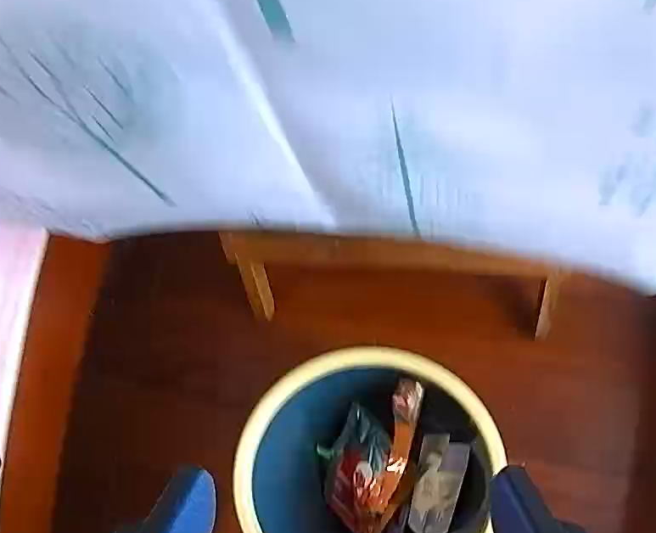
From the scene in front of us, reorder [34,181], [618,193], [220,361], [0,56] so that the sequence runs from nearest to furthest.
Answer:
[0,56], [618,193], [34,181], [220,361]

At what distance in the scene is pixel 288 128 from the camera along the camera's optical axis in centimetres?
16.3

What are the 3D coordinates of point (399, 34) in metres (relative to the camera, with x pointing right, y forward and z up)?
(0.016, 0.117, 0.056)

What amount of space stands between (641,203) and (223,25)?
14.6cm

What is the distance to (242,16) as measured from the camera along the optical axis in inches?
4.62

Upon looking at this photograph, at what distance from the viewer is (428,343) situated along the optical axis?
0.69m

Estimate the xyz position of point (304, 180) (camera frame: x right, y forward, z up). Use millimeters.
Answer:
(-9, 197, 33)

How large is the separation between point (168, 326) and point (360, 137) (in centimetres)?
66.5

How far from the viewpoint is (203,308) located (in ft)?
2.51

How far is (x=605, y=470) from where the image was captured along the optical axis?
58.8 cm

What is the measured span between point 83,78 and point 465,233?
0.517 ft

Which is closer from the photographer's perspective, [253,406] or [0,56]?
[0,56]

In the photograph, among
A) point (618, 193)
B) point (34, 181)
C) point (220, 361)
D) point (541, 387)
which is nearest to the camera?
point (618, 193)

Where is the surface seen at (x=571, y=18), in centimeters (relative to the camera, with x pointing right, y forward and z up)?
(5.3, 9.9, 5.7)

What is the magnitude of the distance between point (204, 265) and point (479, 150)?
672 mm

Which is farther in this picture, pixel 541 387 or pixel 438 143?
pixel 541 387

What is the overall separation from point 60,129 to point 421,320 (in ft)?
1.94

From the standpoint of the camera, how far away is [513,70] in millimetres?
120

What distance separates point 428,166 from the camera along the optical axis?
17.3 centimetres

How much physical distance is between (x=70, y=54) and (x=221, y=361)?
0.64m

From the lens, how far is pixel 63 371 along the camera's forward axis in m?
0.58

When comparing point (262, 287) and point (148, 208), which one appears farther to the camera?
point (262, 287)

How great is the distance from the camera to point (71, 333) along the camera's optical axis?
1.934 ft
